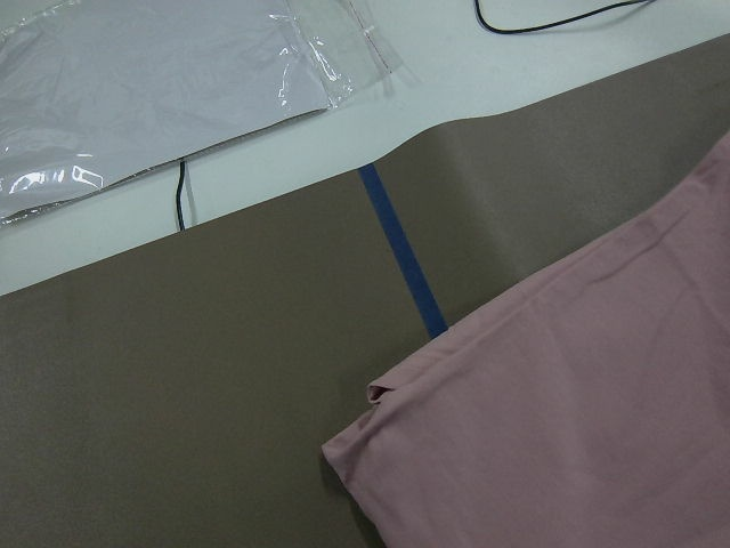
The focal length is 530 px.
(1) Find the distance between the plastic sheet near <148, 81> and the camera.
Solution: 54.6 centimetres
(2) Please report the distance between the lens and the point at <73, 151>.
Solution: 51.5 centimetres
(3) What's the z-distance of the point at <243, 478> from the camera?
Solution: 25.3 centimetres
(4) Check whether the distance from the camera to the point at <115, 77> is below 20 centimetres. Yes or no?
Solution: No
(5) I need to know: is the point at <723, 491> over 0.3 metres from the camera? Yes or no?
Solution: No
